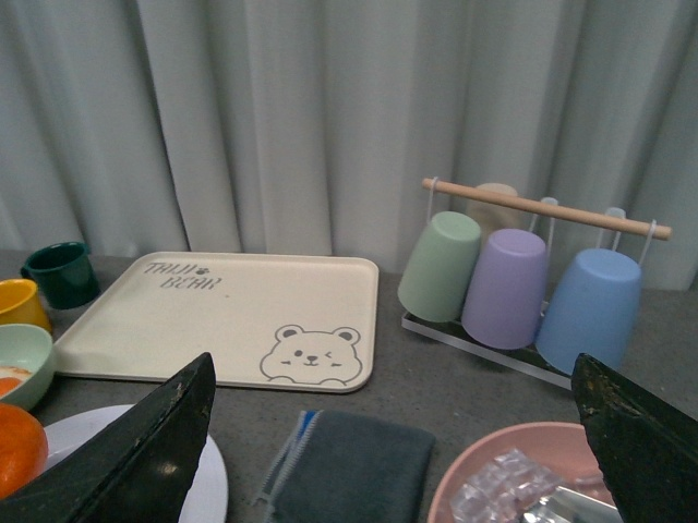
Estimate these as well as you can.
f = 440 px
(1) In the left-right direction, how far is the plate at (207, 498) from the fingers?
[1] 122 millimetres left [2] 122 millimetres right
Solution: 1
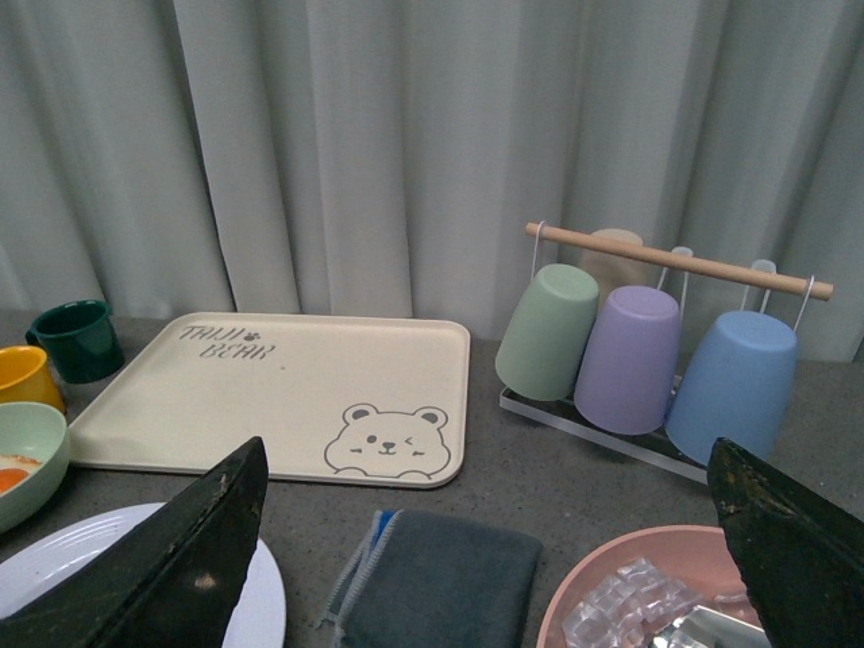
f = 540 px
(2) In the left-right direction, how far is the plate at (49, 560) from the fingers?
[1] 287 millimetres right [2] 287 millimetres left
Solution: 2
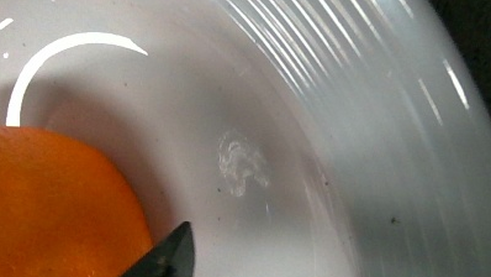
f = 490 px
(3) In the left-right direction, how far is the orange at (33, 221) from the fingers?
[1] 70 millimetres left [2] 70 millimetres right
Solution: 1
